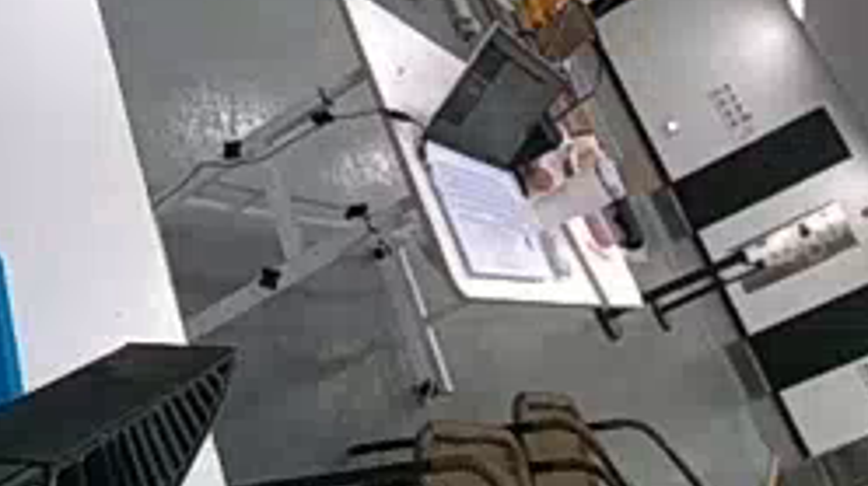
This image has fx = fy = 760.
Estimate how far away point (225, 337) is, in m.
1.666
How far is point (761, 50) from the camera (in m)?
7.921
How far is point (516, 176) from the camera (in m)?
1.634
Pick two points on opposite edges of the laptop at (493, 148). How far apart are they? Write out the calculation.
Actual span ≈ 40.7 cm
Endpoints: (488, 276), (498, 28)
Span in the image = sqrt((498 - 488)^2 + (276 - 28)^2) = 248 px
